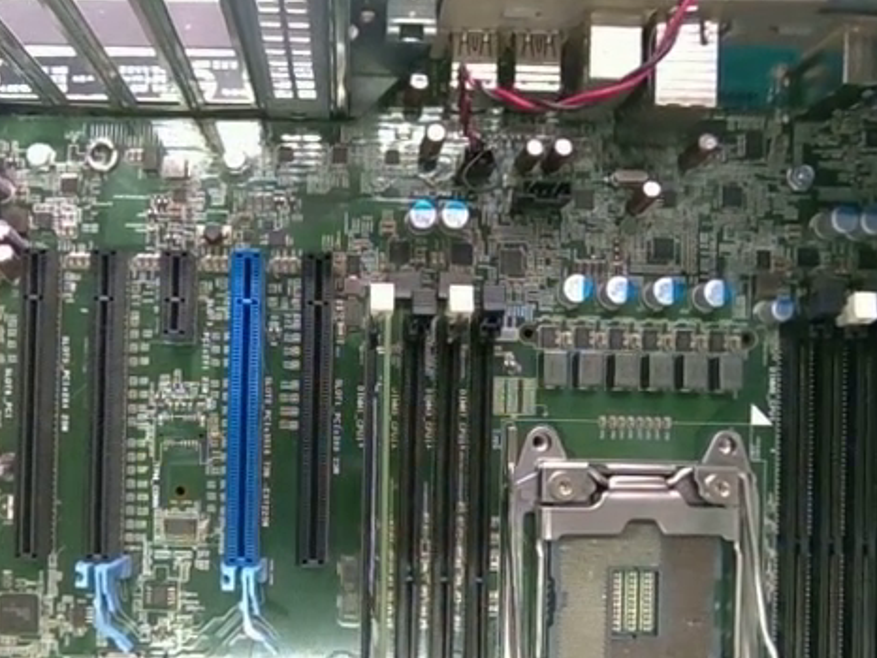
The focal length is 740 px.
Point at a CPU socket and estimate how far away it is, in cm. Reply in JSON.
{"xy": [638, 642], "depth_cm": 21.9}
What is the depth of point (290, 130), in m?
0.224
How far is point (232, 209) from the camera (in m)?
0.223
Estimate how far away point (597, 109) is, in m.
0.217
